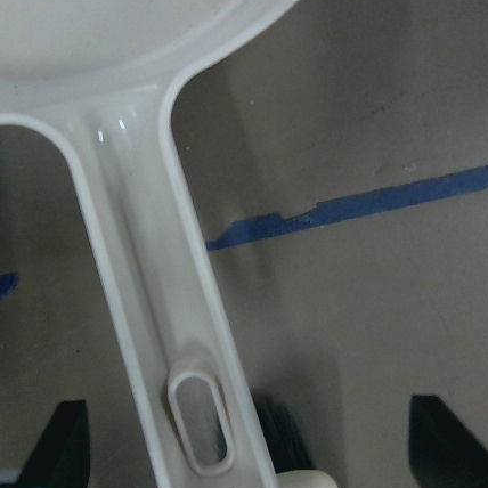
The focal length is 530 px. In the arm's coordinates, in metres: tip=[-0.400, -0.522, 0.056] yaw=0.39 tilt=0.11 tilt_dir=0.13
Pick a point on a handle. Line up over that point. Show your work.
Handle: at (113, 138)
Spot straight below the gripper: (244, 412)
Gap right in the image ≈ -0.035 m
Gap up in the image ≈ 0.083 m
Image right, in the arm's axes = (cos(yaw), sin(yaw)) = (cos(0.39), sin(0.39)) = (0.925, 0.380)
Image up, in the arm's axes = (-sin(yaw), cos(yaw)) = (-0.380, 0.925)
Move = gap right · image right + gap up · image up = -0.035 · (0.925, 0.380) + 0.083 · (-0.380, 0.925) = (-0.064, 0.063) m
New position = tip + move = (-0.400, -0.522) + (-0.064, 0.063) = (-0.464, -0.459) m
Distance to move = √((-0.064)² + 0.063²) = 0.090 m
Lined up to begin with (within 0.02 m)? 0.090 ≥ 0.02, so no
